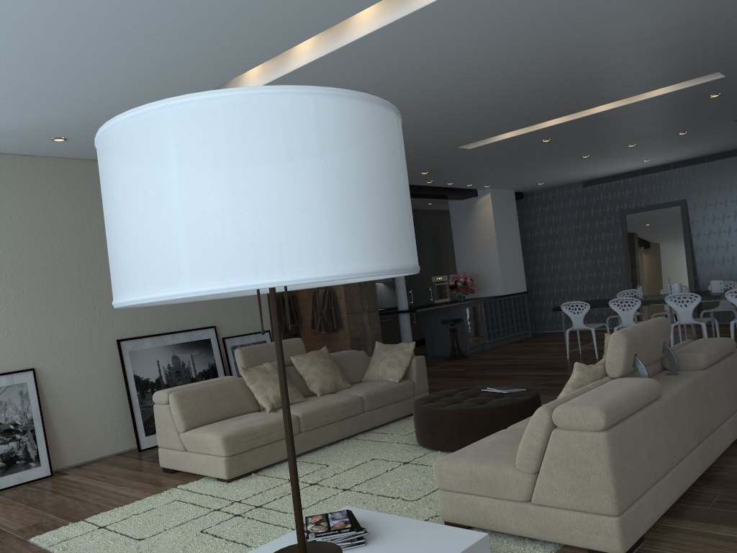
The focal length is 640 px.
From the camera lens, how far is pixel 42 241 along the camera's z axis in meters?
6.09

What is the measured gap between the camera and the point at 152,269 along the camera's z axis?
1199 millimetres

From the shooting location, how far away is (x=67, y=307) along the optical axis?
620 cm

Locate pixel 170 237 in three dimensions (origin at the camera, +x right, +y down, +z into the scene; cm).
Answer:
(-37, -7, 118)

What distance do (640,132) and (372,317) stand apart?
4.47m

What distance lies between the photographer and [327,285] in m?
1.82

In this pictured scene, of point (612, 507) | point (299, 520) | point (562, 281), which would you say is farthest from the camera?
point (562, 281)

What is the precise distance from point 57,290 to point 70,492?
1.99m

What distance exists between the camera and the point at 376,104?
4.30 feet

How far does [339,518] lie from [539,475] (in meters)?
0.98

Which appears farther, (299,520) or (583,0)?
(583,0)

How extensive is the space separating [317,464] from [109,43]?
3.33 meters

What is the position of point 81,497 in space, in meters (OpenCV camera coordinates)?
(-2.23, 1.72, 4.97)

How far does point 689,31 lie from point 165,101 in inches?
192

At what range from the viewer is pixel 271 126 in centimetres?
117

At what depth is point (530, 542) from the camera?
3107 millimetres

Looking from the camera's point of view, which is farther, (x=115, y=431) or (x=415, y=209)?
(x=415, y=209)

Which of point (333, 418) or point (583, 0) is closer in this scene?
point (583, 0)

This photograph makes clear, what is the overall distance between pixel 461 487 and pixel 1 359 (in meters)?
4.49

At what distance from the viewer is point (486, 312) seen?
1191 cm

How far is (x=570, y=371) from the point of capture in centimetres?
816

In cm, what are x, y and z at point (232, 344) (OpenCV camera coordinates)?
(-161, 80, 751)

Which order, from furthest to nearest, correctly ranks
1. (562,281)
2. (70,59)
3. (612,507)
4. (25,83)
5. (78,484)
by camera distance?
(562,281), (78,484), (25,83), (70,59), (612,507)
